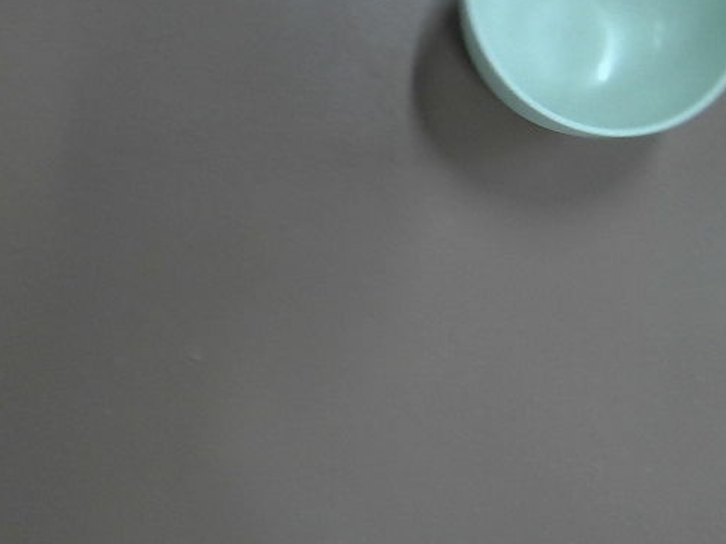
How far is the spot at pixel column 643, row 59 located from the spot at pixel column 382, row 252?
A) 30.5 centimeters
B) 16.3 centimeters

B)

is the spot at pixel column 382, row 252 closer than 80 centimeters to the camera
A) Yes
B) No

A)

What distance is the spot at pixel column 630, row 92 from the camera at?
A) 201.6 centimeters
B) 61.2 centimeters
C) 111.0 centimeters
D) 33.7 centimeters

D)

